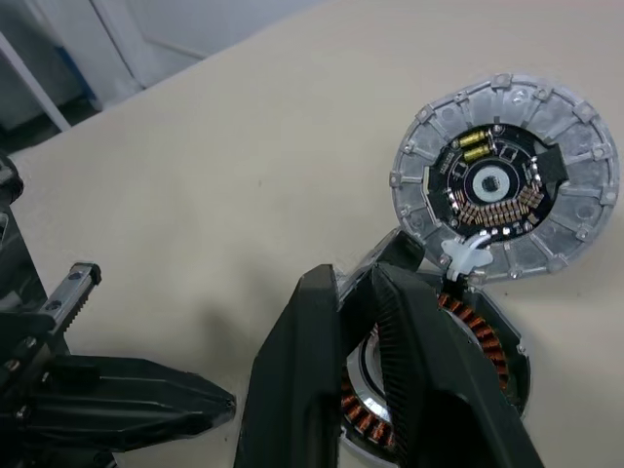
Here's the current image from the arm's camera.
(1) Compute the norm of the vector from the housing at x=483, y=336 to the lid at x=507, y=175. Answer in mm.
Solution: 72
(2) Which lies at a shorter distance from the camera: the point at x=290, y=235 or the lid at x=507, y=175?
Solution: lid at x=507, y=175
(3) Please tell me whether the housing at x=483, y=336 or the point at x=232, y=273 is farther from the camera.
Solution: point at x=232, y=273
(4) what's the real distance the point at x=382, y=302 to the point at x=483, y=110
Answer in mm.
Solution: 118
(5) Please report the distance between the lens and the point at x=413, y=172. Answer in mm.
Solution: 187
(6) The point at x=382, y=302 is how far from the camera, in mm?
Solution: 87
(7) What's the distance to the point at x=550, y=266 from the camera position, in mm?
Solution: 162
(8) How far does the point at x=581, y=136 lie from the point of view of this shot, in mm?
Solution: 146
